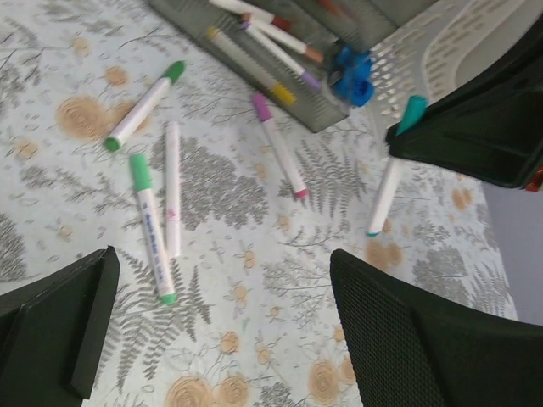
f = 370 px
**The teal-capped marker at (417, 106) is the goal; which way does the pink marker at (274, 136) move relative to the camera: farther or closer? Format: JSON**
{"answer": "closer"}

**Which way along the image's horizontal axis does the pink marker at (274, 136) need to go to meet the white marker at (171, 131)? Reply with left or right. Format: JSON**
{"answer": "left"}

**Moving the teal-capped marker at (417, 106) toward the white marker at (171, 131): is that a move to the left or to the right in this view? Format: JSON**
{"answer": "left"}

